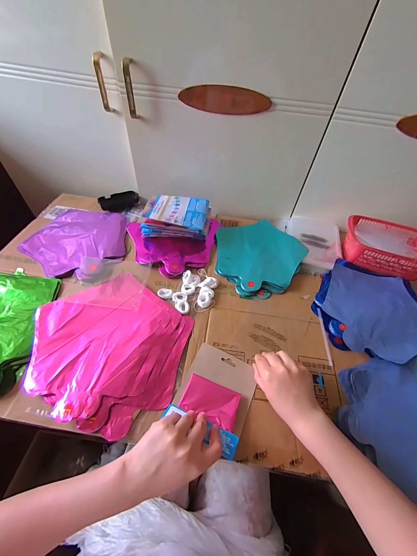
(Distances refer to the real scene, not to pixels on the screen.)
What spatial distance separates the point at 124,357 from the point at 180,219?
1.111 feet

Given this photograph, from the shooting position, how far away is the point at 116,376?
1.221ft

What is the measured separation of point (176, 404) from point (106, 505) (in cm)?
13.8

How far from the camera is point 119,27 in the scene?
46.6cm

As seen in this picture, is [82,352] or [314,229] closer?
[82,352]

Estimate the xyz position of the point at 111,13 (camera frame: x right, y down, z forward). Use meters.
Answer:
(-0.185, -0.504, 0.444)

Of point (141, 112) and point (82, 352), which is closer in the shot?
point (82, 352)

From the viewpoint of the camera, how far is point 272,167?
0.686 m

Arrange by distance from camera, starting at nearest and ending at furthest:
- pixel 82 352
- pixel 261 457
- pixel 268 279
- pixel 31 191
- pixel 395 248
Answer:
pixel 261 457 → pixel 82 352 → pixel 268 279 → pixel 395 248 → pixel 31 191

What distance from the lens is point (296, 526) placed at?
532 mm

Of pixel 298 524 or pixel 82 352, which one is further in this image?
pixel 298 524

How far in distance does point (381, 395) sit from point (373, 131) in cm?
54.1

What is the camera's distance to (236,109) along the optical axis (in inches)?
20.33

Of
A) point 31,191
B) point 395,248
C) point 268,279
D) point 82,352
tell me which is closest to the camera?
point 82,352

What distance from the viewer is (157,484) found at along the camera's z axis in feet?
0.869

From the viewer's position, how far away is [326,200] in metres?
0.627

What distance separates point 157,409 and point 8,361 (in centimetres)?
26.1

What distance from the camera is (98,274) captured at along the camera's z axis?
20.05 inches

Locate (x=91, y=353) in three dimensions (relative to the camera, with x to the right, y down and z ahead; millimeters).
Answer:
(-200, 129, 398)

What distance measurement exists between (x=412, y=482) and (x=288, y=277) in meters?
0.369

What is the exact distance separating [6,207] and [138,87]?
78.0 centimetres

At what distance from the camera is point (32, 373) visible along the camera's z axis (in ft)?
1.226

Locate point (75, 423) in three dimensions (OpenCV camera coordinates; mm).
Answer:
(-194, 211, 338)
